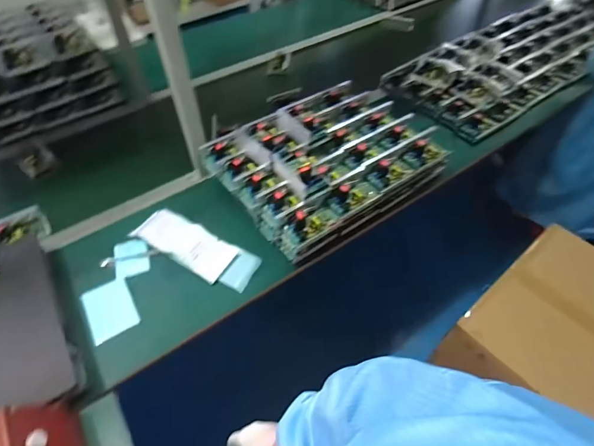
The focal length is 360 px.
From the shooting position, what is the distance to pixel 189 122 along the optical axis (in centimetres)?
86.9

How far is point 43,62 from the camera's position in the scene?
97.0 cm

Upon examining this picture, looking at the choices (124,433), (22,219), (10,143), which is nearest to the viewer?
(124,433)

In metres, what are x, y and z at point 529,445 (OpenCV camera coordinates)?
(0.106, 0.102, 0.169)

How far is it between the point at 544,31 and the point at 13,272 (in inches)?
75.82

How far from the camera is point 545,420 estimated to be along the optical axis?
0.598 ft

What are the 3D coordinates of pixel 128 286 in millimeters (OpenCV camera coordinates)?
(-383, 143, 801)

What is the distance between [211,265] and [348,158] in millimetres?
431

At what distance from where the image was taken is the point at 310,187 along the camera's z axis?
2.607ft

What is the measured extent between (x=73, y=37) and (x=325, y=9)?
1.329 m

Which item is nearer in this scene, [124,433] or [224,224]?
[124,433]

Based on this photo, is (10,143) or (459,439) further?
(10,143)

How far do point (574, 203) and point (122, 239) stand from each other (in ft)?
5.218

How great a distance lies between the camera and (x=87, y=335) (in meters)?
0.732

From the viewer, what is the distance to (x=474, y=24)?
190.5cm

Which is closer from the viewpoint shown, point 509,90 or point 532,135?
point 509,90

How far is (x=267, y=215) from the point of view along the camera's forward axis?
83.0cm

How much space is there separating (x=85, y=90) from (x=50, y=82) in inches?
4.03

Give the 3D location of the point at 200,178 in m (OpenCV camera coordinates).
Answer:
(-0.278, -0.127, 1.026)

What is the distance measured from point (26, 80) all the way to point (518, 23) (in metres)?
1.786

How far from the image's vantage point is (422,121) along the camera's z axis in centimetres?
116.2

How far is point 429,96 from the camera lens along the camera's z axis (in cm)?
121.0

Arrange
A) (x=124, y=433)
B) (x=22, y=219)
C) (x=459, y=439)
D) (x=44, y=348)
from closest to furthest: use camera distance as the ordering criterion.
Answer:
(x=459, y=439) < (x=124, y=433) < (x=44, y=348) < (x=22, y=219)
